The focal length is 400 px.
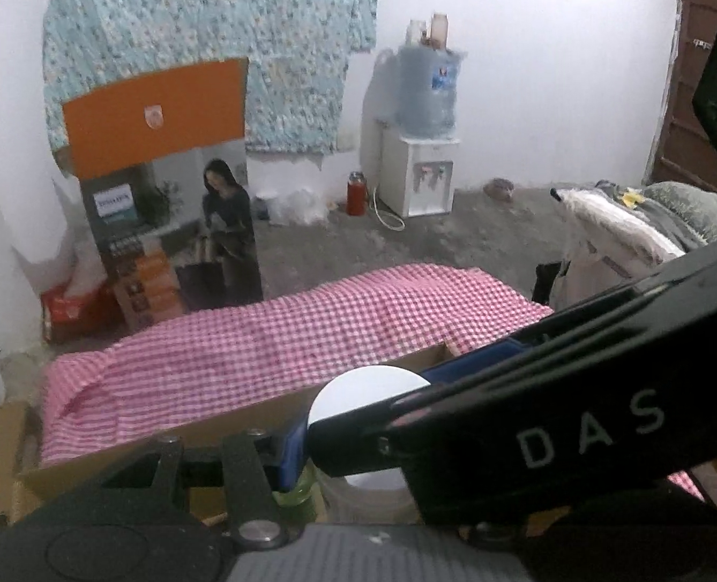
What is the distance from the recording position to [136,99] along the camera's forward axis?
0.741 metres

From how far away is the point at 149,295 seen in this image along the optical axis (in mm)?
1031

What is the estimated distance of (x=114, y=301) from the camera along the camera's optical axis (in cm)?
108.7

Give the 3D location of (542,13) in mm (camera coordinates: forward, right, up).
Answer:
(1542, 915, 1470)

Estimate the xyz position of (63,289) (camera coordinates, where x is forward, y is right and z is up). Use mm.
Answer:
(1084, -1000, 28)

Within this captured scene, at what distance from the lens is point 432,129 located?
1.555 metres

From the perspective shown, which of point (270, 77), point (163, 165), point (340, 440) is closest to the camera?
point (340, 440)

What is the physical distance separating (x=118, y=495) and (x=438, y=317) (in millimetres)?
406

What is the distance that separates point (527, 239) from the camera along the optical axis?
1.647 m

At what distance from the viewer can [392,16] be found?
141.7 centimetres

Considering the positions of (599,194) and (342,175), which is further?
(342,175)

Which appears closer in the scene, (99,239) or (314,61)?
(99,239)

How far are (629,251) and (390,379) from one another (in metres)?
0.609

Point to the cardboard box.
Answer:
(247, 422)

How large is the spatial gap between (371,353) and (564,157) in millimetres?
2286

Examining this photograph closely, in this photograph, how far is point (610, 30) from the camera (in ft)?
5.477

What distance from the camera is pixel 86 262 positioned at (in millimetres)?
1178

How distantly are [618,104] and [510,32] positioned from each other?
3.363 ft
